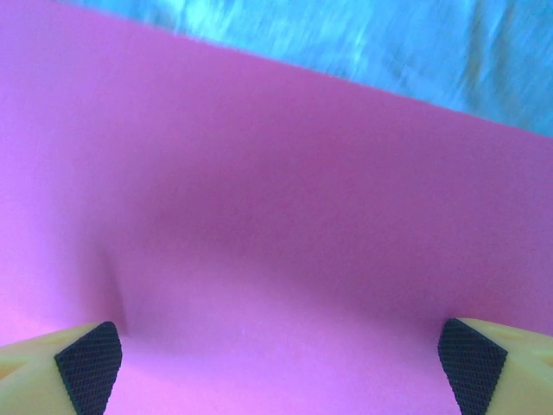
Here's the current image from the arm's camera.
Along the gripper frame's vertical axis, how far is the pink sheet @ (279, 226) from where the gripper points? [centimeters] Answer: Up 3.0 cm.
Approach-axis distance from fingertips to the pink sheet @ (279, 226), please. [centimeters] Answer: Approx. 0.8 cm.
